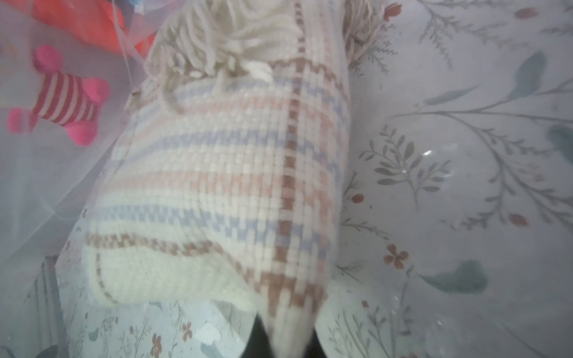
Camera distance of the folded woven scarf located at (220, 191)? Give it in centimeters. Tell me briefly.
In camera coordinates, the folded woven scarf located at (220, 191) has a depth of 7.4 cm.
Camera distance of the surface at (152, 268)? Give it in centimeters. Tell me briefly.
In camera coordinates, the surface at (152, 268) has a depth of 9.7 cm.
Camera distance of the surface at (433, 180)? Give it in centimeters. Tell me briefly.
In camera coordinates, the surface at (433, 180) has a depth of 12.3 cm.
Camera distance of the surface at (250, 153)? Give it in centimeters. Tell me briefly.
In camera coordinates, the surface at (250, 153) has a depth of 7.5 cm.
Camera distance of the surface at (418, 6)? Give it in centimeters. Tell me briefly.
In camera coordinates, the surface at (418, 6) has a depth of 15.6 cm.
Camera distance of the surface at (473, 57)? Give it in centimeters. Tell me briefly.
In camera coordinates, the surface at (473, 57) has a depth of 12.9 cm.
